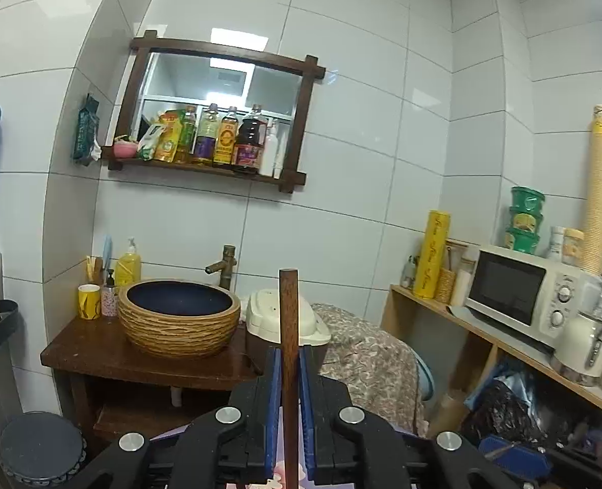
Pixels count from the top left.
As the crow flies, the microwave @ <524, 290> to the dark wooden chopstick @ <290, 392> is 1010 mm.
The dark wooden chopstick @ <290, 392> appears at a camera distance of 107 mm.
A straight line from the spot at <294, 386> to the spot at <453, 266> would be 1261 mm long.
